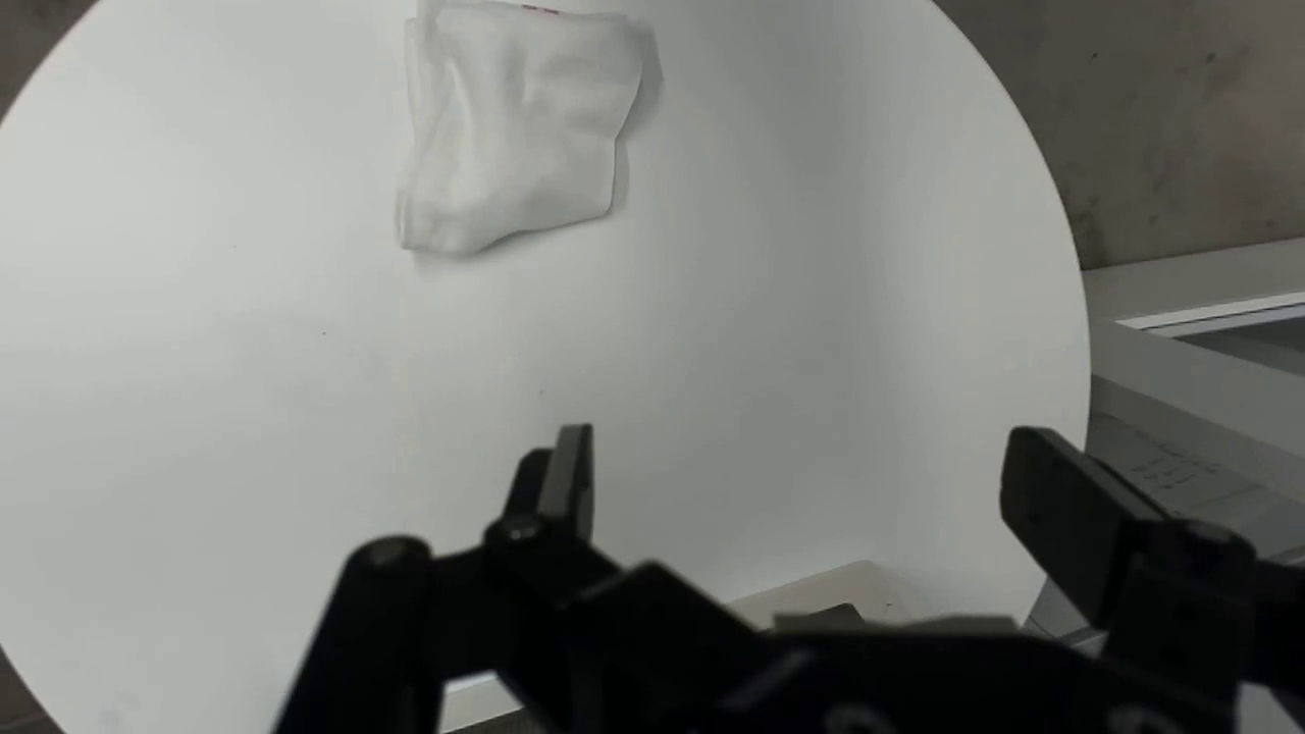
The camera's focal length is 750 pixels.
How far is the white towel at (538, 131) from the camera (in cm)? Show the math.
Actual span: about 13.5 cm
Edge pixels: (414, 125), (616, 135)
Span in pixels = sqrt((616 - 414)^2 + (135 - 125)^2) = 202 px
Distance = focal length * actual span / span in pixels = 750 * 13.5 / 202 = 50.1 cm
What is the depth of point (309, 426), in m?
0.55
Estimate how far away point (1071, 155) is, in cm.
130.3
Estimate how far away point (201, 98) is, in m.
0.48
